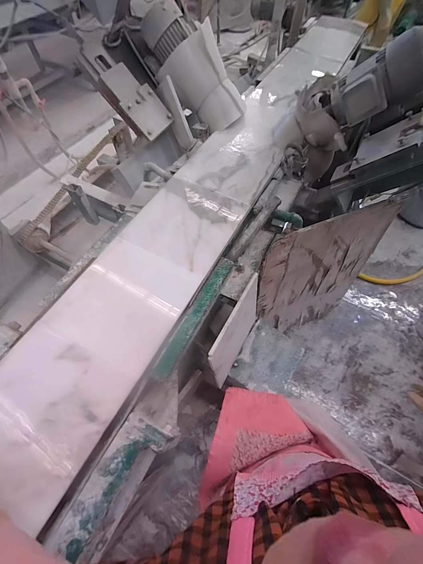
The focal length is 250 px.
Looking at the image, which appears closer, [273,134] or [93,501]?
[93,501]

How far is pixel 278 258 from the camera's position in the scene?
2.759 ft

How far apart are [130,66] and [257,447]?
1.34 metres

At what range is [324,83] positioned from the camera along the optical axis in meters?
0.84

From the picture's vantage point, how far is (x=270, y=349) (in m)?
1.01

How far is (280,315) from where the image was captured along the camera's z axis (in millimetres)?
1230

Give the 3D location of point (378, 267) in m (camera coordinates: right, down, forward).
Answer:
(1.099, -0.096, 1.638)

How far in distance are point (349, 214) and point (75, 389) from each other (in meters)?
0.91

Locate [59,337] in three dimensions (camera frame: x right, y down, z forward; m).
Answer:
(-0.369, 0.134, 0.606)

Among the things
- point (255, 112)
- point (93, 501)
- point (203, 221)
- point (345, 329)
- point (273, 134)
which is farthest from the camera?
point (345, 329)

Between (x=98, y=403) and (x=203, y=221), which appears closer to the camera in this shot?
(x=98, y=403)

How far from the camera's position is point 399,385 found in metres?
1.29

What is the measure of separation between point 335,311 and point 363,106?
41.42 inches

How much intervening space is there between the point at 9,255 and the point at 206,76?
1.36m

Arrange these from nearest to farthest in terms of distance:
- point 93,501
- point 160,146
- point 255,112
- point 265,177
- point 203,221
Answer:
point 93,501
point 203,221
point 265,177
point 160,146
point 255,112

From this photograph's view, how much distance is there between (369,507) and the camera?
22.9 centimetres

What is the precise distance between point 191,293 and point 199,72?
33.90 inches

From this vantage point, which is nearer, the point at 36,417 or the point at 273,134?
the point at 36,417

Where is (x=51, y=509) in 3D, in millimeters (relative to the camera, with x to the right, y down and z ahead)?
(-292, 415, 453)

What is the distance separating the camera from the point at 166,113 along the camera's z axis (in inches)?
39.07

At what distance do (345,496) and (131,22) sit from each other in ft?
4.59

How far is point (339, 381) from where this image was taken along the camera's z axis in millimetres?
1272

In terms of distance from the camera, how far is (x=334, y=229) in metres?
0.84
